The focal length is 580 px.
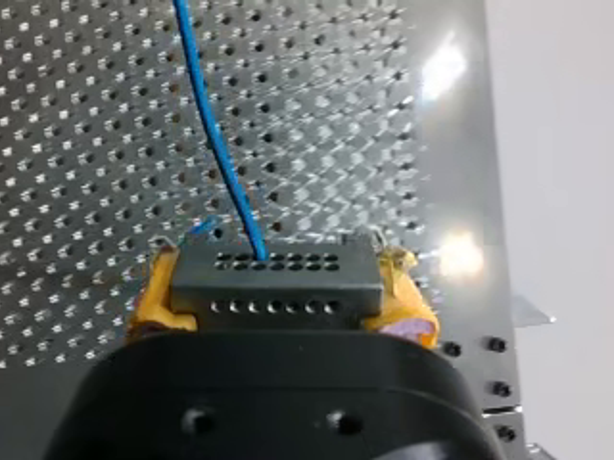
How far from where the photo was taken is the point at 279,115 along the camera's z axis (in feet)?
1.309

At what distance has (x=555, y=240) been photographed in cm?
41.9

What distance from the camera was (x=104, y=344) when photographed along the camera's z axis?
0.394m

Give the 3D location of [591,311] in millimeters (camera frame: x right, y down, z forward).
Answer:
(203, 58, 423)

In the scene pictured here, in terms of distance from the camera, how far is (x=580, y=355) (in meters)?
0.425

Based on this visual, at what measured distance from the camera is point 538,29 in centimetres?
42.0

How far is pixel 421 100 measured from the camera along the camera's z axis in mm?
405

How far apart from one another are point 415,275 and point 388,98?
0.404 ft

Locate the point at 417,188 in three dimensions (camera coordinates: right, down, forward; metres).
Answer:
(0.076, -0.028, 0.406)

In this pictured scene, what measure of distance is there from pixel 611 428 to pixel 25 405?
420 mm

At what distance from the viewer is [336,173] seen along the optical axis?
402 mm

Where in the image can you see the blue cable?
[217, 144]

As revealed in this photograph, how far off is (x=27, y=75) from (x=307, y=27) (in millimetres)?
195

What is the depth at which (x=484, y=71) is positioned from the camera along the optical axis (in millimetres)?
411

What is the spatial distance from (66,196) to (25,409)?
0.151 meters
